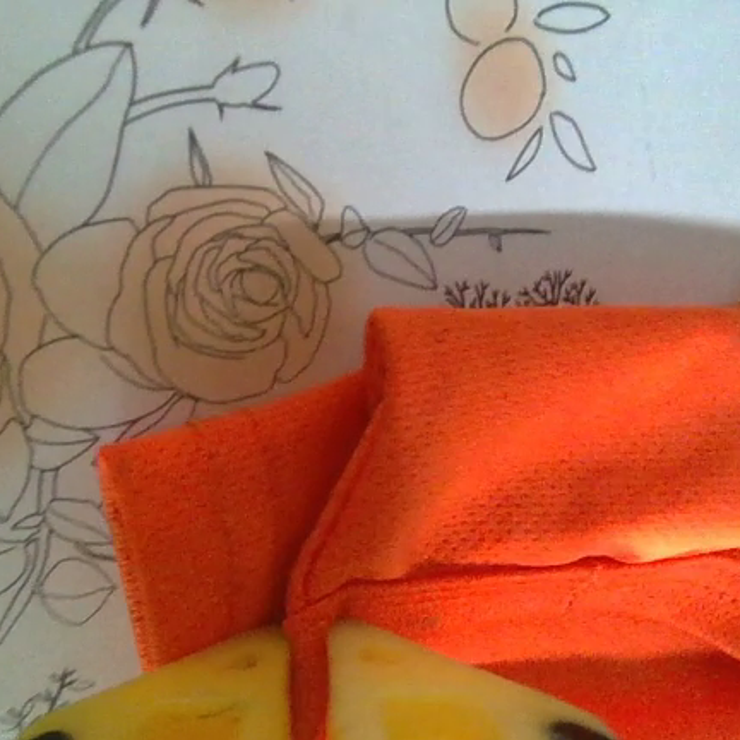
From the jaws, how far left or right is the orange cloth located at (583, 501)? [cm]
Right by 3.7cm
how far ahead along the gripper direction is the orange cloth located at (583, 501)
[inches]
0.3in
